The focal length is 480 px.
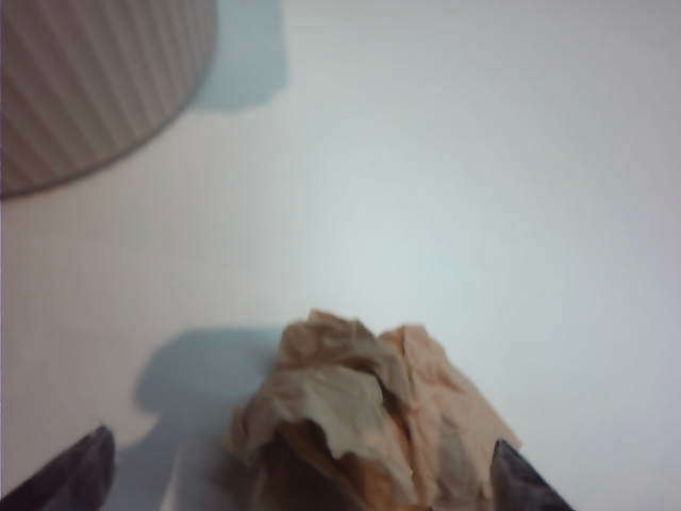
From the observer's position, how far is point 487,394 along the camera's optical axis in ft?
0.571

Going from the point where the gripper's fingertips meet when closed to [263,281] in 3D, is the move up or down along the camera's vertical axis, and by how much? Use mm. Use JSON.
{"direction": "up", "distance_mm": 26}

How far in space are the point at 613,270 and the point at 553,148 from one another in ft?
0.211

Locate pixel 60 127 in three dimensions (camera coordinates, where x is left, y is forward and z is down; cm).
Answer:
(10.2, 17.4, -4.5)

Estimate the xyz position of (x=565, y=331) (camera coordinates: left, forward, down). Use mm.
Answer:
(-84, 186, 30)

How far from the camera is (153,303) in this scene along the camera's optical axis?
0.602 feet

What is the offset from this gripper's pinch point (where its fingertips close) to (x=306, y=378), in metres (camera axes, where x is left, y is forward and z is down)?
(0.002, 0.036, -0.003)

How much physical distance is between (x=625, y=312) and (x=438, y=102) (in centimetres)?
12.5

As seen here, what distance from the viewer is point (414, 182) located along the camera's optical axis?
8.46 inches

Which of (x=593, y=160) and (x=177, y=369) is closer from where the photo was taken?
(x=177, y=369)

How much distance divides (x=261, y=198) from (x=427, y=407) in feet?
0.367

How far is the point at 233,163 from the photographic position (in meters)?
0.215

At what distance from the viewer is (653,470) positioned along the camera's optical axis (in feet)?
0.541

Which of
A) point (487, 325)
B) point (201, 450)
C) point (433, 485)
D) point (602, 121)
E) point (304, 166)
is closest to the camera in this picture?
point (433, 485)

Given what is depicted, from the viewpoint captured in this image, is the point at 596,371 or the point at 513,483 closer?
the point at 513,483

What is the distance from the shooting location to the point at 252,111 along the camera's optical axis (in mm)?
229

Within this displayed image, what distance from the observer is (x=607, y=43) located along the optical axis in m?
0.263

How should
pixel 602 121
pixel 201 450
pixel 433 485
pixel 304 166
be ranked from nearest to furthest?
pixel 433 485, pixel 201 450, pixel 304 166, pixel 602 121

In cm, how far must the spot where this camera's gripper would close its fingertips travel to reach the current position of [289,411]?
2.6

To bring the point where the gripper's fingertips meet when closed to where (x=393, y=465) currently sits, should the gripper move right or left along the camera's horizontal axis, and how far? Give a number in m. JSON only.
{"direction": "right", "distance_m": 0.021}

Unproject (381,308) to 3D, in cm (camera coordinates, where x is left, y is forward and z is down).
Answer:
(-1.3, 18.7, 2.1)

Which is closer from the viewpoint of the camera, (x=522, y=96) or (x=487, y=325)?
(x=487, y=325)

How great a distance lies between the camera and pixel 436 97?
239 millimetres

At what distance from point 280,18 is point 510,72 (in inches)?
4.88

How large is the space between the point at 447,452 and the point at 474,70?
18.9 centimetres

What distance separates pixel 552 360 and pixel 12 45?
0.205m

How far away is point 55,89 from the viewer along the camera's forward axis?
0.527 feet
